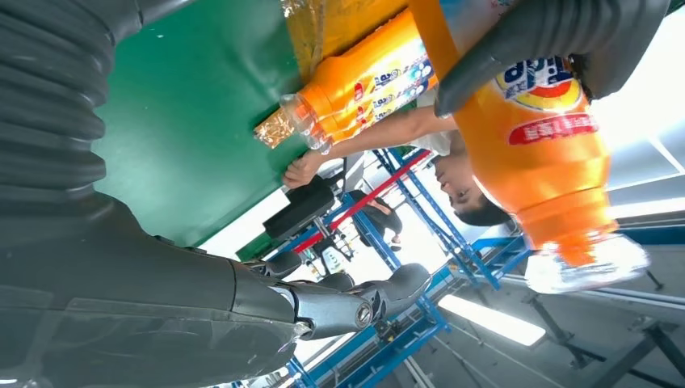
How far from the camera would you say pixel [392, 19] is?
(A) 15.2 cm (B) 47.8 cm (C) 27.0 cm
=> (B)
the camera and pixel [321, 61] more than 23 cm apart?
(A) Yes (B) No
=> (A)
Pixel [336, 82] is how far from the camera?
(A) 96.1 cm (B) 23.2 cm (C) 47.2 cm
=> (C)
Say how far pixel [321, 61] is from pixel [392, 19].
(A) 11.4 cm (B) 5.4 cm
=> (A)
